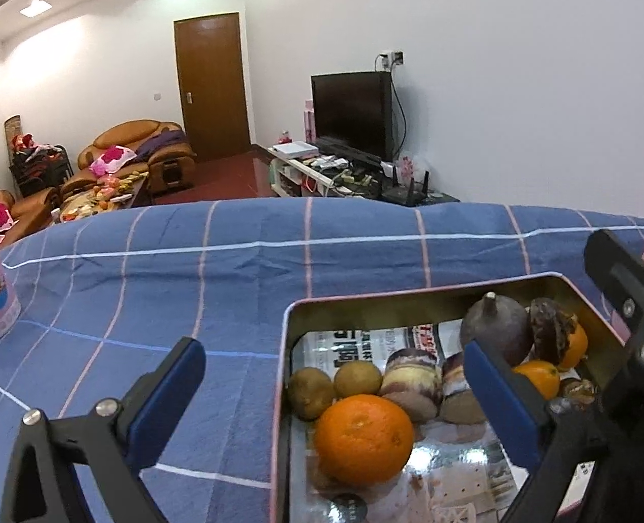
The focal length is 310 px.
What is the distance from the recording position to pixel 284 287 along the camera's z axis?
23.5 centimetres

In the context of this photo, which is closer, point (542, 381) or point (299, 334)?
point (542, 381)

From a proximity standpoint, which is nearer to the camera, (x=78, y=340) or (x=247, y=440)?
(x=247, y=440)

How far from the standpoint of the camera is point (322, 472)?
133mm

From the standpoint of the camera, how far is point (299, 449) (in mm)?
145

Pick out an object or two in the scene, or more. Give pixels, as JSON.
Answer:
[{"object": "tin", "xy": [286, 413]}]

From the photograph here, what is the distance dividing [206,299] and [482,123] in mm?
1197

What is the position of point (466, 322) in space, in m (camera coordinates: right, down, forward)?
(0.088, 0.038, 0.173)

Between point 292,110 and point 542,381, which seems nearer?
point 542,381

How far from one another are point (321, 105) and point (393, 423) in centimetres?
196.6

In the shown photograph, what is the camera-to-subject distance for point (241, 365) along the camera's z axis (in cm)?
20.0

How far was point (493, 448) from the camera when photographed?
0.129 metres

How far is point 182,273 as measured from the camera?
24.6 centimetres

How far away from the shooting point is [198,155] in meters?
3.860

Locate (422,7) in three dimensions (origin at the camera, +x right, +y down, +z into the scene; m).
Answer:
(0.447, -1.146, 1.008)

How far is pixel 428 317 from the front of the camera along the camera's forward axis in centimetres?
20.0

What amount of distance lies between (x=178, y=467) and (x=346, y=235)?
19.9 centimetres

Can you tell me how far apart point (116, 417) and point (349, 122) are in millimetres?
1742
